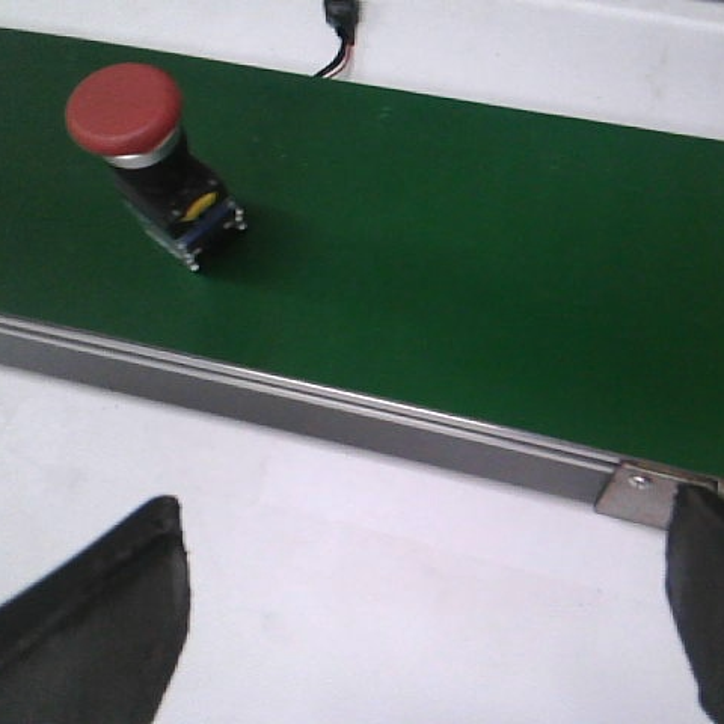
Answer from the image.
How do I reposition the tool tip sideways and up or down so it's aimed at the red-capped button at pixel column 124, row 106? 0.095 meters left, 0.059 meters up.
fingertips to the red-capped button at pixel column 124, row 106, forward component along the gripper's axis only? 0.139 meters.
